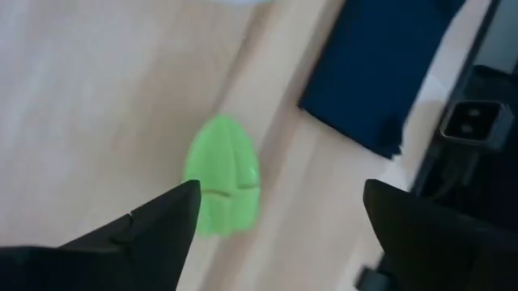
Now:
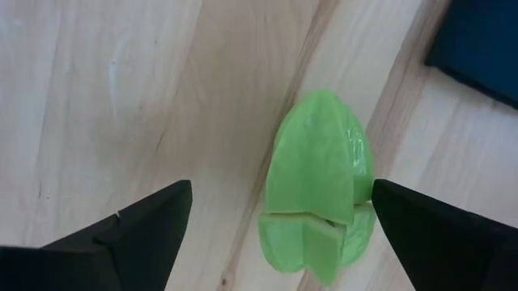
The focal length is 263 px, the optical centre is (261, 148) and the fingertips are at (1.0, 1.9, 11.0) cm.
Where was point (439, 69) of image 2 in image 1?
[307, 111]
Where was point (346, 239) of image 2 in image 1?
[236, 206]
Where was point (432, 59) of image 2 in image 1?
[301, 103]
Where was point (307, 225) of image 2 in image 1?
[210, 196]
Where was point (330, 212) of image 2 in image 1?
[224, 187]
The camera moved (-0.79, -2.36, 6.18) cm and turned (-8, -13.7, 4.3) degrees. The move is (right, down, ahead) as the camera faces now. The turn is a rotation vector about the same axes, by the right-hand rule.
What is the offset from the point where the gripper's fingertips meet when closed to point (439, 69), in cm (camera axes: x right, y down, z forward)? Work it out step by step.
In image 1: (307, 111)
Lens distortion: small
Without the rotation = (307, 111) rotated by (8, 13.7, -4.3) degrees = (374, 62)
Parallax in x = 374 - 439 = -65 px
Pixels from centre = 374 - 261 = 113 px
Depth = (focal length * move right - pixels from centre * move ahead) / parallax = (263 * (-0.79) - 113 * 6.18) / (-65) = (-207.77 - 698.34) / (-65) = -906.11 / (-65) = 13.9 cm
Right of the camera = (x - centre x) * depth / focal length = (439 - 261) * 13.9 / 263 = 9.4 cm
Down from the camera = (y - centre y) * depth / focal length = (69 - 148) * 13.9 / 263 = -4.2 cm
Offset = (right, down, depth) - fingertips = (9.4, -4.2, 13.9) - (1.0, 1.9, 11.0) = (8.4, -6.1, 2.9) cm
If I closed now, would that point be between the fingertips? no
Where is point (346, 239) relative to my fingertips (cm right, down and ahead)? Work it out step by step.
In image 1: (236, 206)
Lens distortion: small
Without the rotation = (236, 206) rotated by (8, 13.7, -4.3) degrees = (302, 168)
Parallax in y = 168 - 239 = -71 px
Pixels from centre = 168 - 148 = 20 px
Depth = (focal length * move down - pixels from centre * move ahead) / parallax = (263 * (-2.36) - 20 * 6.18) / (-71) = (-620.68 - 123.6) / (-71) = -744.28 / (-71) = 10.5 cm
Right of the camera = (x - centre x) * depth / focal length = (346 - 261) * 10.5 / 263 = 3.4 cm
Down from the camera = (y - centre y) * depth / focal length = (239 - 148) * 10.5 / 263 = 3.6 cm
Offset = (right, down, depth) - fingertips = (3.4, 3.6, 10.5) - (1.0, 1.9, 11.0) = (2.4, 1.7, -0.5) cm
If I closed now, would that point be between the fingertips? maybe
